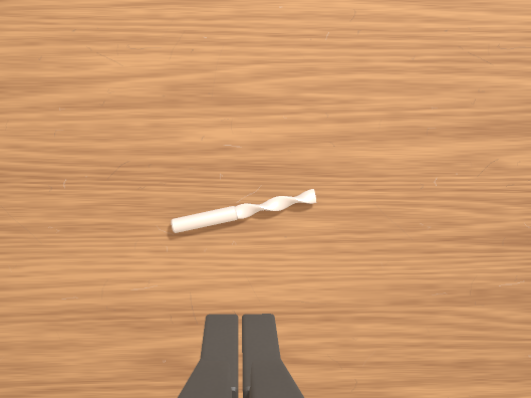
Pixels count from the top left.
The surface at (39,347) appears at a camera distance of 7.3 inches.
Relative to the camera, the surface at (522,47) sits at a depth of 8.0 inches.
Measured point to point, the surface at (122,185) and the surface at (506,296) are 6.8 inches apart.
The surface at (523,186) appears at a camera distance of 8.0 inches.
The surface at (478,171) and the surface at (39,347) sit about 8.1 inches from each other.
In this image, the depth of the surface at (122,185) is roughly 7.4 inches.
